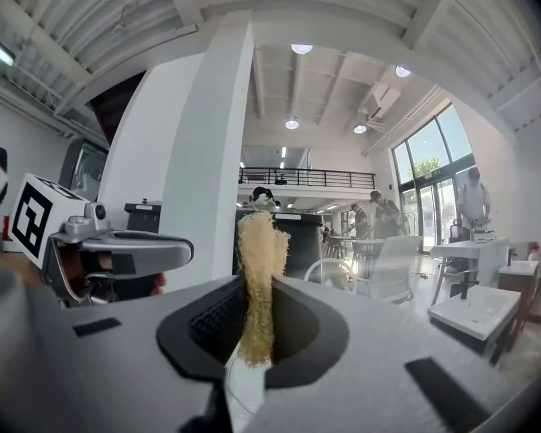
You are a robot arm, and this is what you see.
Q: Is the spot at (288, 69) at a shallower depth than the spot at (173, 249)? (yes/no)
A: No
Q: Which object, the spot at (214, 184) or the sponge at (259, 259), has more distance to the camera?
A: The spot at (214, 184)
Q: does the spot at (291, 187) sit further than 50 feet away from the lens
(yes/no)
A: No
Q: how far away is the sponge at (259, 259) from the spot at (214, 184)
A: 1.3 feet
